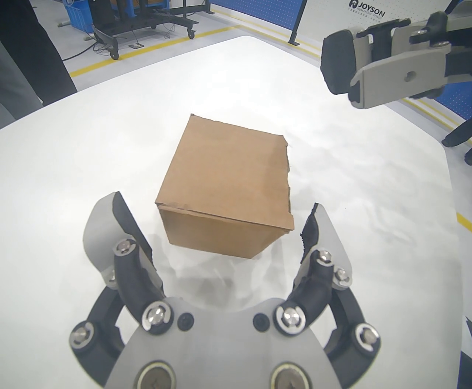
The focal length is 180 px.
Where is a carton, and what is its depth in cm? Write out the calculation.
Pixel: (225, 183)
Endpoints: (165, 175), (290, 205)
Size in pixels = √((290 - 165)² + (205 - 175)²) = 129 px
Physical size ≈ 7.8 cm
Distance = focal length × physical size / size in pixels = 180 × 7.8 / 129 = 10.9 cm
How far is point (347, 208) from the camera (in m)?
0.222
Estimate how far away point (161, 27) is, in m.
2.044
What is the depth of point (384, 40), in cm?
13.2
